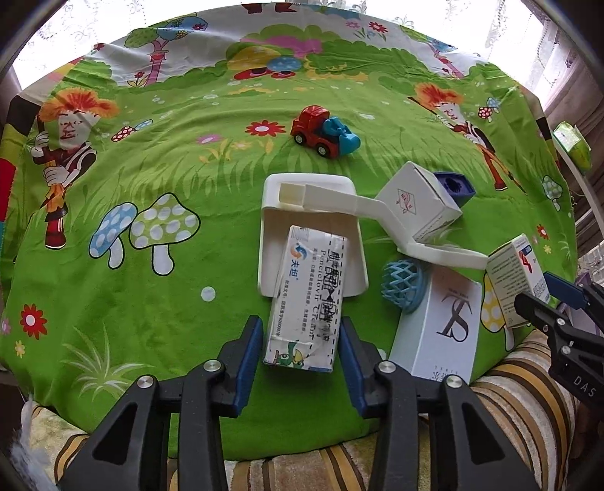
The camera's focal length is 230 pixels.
**Judge whether the cream carton at x=305, y=298 lies more than 50 mm away from the camera.**
yes

**Judge whether the monogram carton at x=441, y=321 lies more than 200 mm away from the camera.**
no

**Judge whether the green cartoon cloth at x=150, y=321 lies more than 200 mm away from the camera.**
no

**Judge whether the spot at pixel x=155, y=138 lies more than 400 mm away from the camera.**
no

